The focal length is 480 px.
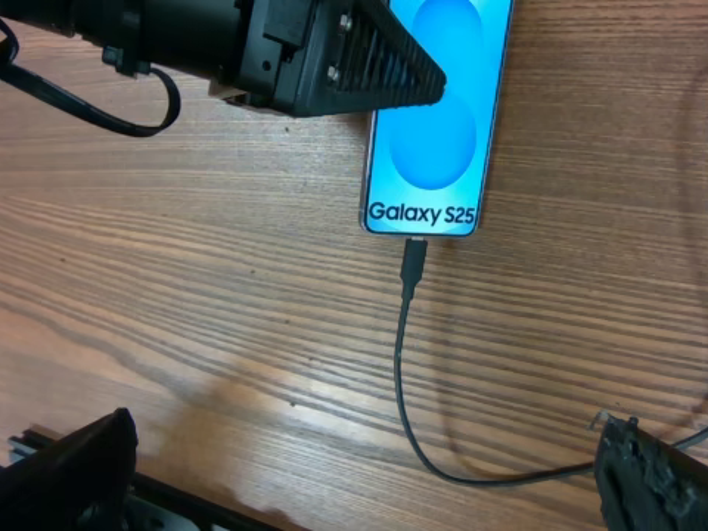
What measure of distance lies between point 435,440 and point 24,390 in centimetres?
42.2

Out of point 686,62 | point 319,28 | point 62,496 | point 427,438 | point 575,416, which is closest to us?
point 62,496

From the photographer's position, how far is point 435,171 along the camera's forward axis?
0.860 feet

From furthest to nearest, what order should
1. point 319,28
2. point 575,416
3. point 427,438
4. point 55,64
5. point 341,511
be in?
point 55,64 > point 341,511 > point 427,438 > point 575,416 > point 319,28

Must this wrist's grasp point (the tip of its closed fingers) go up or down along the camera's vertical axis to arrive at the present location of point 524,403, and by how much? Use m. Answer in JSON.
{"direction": "down", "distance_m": 0.047}

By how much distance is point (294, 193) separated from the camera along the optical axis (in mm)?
320

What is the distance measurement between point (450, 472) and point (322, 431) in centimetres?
9.4

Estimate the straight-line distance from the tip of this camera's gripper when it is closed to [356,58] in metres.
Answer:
0.16

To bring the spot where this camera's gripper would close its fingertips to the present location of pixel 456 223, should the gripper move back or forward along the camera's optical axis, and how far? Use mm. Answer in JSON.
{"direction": "forward", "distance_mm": 171}

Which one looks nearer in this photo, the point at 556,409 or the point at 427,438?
the point at 556,409

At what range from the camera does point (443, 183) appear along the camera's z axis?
263 mm

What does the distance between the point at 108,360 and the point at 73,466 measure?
39.2cm

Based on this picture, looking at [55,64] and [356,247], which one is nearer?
[356,247]

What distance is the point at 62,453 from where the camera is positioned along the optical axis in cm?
7.5

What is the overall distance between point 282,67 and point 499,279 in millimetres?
166

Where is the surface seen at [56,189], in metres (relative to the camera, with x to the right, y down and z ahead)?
(-0.255, -0.065, 0.415)

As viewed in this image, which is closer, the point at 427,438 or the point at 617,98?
the point at 617,98

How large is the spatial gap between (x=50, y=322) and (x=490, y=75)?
43.3 cm

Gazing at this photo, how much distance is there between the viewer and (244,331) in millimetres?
356

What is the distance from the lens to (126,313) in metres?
0.41

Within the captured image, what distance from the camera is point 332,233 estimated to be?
31.3cm

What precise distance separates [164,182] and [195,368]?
147 mm

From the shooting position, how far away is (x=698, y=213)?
0.750 ft

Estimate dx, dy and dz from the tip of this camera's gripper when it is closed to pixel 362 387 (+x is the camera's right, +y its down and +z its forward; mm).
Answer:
(3, 47, 228)

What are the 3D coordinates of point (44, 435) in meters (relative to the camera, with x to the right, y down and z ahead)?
(-0.308, 0.170, 0.482)

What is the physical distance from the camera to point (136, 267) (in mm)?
391

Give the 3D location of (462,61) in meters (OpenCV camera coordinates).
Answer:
(0.057, -0.107, 0.247)
